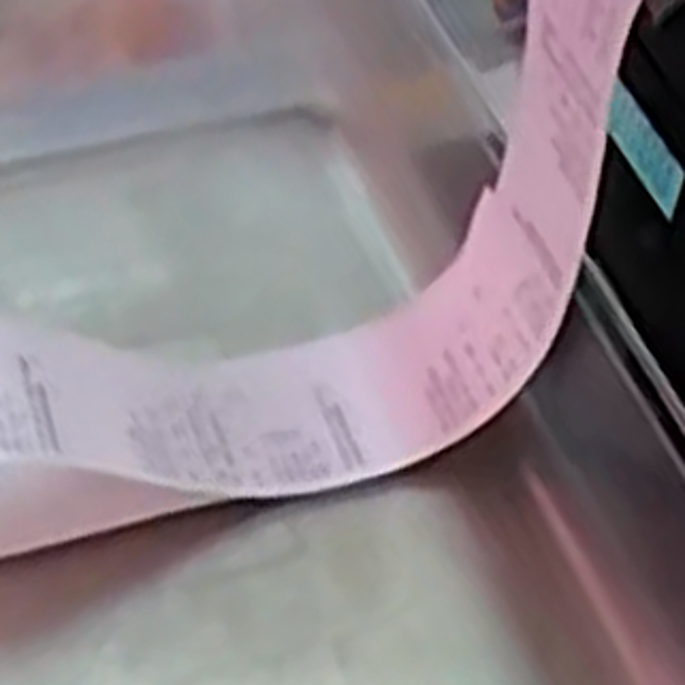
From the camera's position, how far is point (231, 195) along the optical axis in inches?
22.10

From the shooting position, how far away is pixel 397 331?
0.509m

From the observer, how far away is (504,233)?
0.484 meters

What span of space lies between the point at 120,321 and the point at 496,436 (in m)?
0.130

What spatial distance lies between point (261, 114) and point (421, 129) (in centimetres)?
6.2

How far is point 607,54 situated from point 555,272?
0.071 meters

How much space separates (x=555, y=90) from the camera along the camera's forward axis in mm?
443

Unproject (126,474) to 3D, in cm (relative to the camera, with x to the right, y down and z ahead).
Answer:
(-6.1, 3.7, 45.4)

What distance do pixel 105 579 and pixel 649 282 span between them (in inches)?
6.87

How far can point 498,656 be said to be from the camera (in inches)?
17.49

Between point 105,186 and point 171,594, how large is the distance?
17.2 centimetres

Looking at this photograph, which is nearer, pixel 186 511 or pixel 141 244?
pixel 186 511

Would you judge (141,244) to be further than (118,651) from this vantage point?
Yes

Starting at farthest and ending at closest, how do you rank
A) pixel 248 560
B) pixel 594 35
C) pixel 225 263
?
pixel 225 263, pixel 248 560, pixel 594 35

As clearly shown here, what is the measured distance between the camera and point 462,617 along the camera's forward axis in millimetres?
449

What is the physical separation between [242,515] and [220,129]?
17.4 cm

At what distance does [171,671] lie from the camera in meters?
0.435

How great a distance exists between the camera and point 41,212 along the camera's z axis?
1.833 ft

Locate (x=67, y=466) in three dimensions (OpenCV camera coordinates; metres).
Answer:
(-0.076, 0.034, 0.441)

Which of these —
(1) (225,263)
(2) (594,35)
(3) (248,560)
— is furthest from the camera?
(1) (225,263)

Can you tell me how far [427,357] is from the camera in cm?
50.0

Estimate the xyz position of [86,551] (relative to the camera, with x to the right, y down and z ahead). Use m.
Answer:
(-0.074, 0.061, 0.464)
